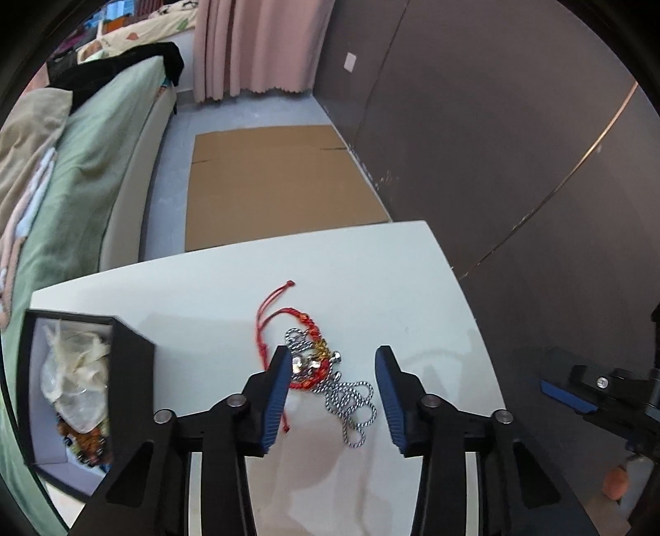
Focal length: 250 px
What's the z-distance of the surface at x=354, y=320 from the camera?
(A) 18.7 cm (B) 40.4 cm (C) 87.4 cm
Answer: (A)
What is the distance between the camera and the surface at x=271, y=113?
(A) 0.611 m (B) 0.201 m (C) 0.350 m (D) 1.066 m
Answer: (D)
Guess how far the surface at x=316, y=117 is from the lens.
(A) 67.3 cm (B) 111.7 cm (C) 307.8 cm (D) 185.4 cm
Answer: (B)
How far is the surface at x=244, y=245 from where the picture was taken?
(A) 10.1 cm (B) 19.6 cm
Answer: (B)
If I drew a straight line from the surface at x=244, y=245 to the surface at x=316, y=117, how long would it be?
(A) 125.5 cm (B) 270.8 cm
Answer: (A)
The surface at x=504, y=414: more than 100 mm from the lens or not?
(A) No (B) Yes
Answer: (A)
